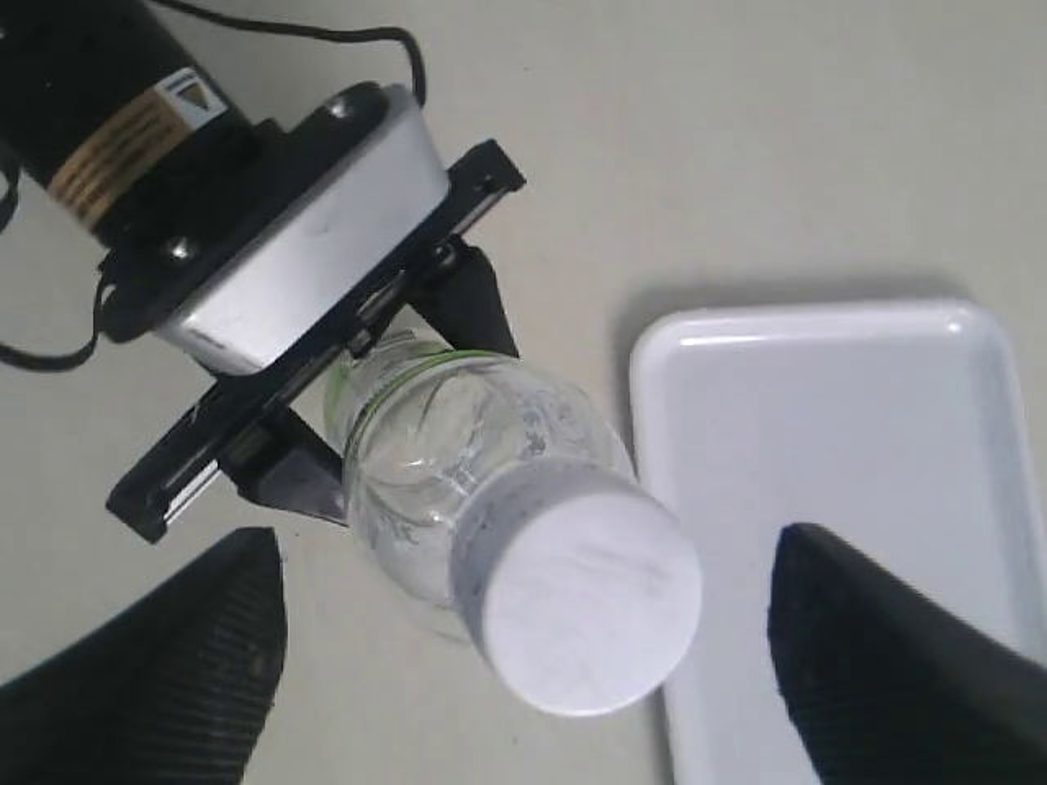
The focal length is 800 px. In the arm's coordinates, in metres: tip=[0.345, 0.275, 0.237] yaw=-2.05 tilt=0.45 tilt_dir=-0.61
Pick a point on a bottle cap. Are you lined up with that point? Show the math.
Bottle cap: at (573, 594)
Where the gripper would land: (527, 580)
Offset right in the picture ≈ 0.008 m
Offset up in the picture ≈ -0.002 m
Picture right, in the arm's axes = (cos(yaw), sin(yaw)) = (cos(-2.05), sin(-2.05)) = (-0.461, -0.887)
Picture up, in the arm's axes = (-sin(yaw), cos(yaw)) = (0.887, -0.461)
Move = offset right × picture right + offset up × picture up = 0.008 × (-0.461, -0.887) + (-0.002) × (0.887, -0.461) = (-0.005, -0.006) m
Goal = tip + move = (0.345, 0.275) + (-0.005, -0.006) = (0.340, 0.269) m
Distance to move = √((-0.005)² + (-0.006)²) = 0.008 m
Lined up (within 0.02 m)? 0.008 < 0.02, so yes
